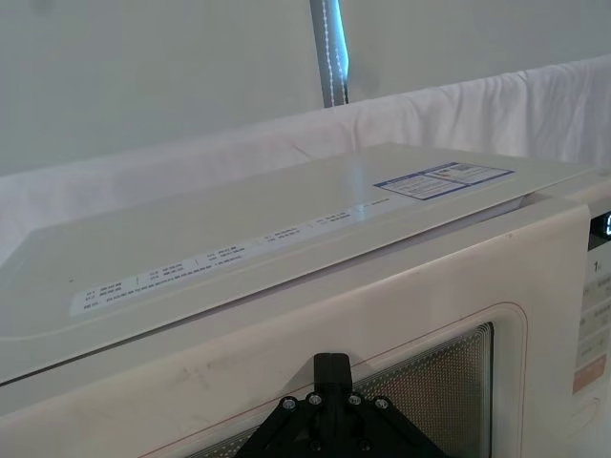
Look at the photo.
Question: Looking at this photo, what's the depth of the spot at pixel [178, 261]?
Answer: About 23.1 centimetres.

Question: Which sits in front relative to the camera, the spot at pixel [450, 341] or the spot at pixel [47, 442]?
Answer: The spot at pixel [47, 442].

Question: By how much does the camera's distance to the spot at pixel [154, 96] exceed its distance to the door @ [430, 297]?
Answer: About 49.3 centimetres.

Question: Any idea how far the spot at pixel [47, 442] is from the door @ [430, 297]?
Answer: About 17.8 centimetres.

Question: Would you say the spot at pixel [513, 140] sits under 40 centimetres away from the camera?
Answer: No.

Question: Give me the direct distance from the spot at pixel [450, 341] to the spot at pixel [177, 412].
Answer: About 14.2 centimetres.

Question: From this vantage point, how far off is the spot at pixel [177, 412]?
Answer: About 16.2 centimetres.

